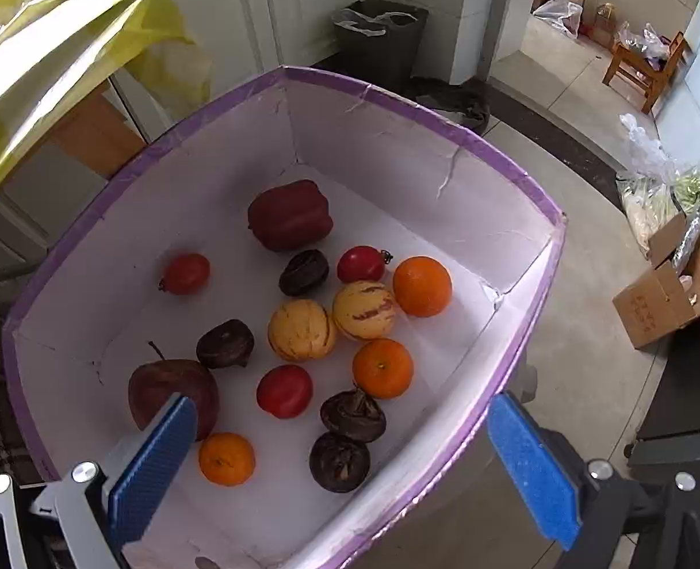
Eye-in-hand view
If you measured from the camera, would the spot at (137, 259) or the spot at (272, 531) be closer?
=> Comparing the spot at (137, 259) and the spot at (272, 531), the smaller distance from the camera belongs to the spot at (272, 531).
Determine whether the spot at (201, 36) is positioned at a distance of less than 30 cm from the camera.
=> no
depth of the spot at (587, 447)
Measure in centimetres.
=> The spot at (587, 447) is at a depth of 63.9 cm.
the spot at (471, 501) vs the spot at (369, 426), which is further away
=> Of the spot at (471, 501) and the spot at (369, 426), the more distant from the viewpoint is the spot at (471, 501).
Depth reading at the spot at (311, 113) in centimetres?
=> The spot at (311, 113) is at a depth of 26.0 cm.
